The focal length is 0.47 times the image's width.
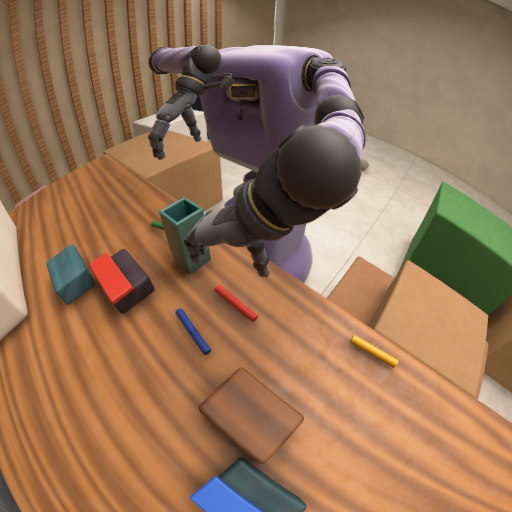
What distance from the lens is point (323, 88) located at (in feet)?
1.372

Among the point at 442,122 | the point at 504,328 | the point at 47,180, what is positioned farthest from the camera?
the point at 442,122

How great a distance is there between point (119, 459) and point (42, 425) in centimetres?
18.0

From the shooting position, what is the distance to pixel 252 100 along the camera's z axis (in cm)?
64.9

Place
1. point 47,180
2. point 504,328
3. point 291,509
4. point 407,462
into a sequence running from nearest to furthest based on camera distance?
point 291,509
point 407,462
point 504,328
point 47,180

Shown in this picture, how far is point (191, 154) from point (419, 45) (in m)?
3.708

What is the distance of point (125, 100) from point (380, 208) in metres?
3.164

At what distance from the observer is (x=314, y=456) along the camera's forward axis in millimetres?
269

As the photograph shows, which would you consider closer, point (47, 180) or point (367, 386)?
point (367, 386)

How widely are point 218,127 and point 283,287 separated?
0.665m

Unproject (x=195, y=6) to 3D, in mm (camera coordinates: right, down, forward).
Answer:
(-824, -3399, 1978)

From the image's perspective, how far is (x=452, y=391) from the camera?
31.1 cm

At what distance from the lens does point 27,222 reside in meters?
0.627

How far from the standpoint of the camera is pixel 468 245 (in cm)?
94.6

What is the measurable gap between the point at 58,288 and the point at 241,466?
1.537 feet

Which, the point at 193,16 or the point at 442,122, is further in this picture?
the point at 442,122

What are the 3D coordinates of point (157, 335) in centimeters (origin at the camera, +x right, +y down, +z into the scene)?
(-17.9, 14.5, 40.2)

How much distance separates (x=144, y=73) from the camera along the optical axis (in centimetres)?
223.4

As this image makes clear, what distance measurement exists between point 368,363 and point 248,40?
15.094 feet

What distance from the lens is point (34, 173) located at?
184.9cm

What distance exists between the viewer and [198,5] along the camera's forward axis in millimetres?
1990

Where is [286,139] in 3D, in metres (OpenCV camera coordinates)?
(0.024, -0.090, 0.172)

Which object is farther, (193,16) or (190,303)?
(193,16)
